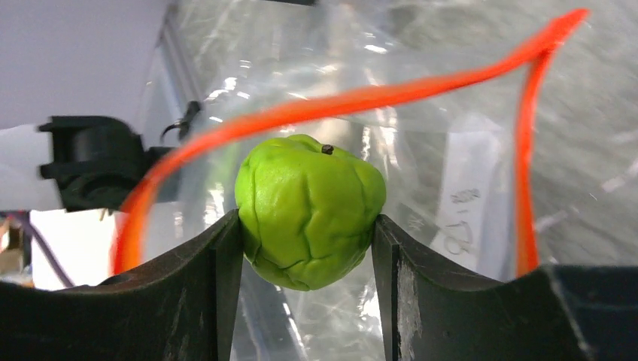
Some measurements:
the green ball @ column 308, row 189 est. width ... 5.8 centimeters
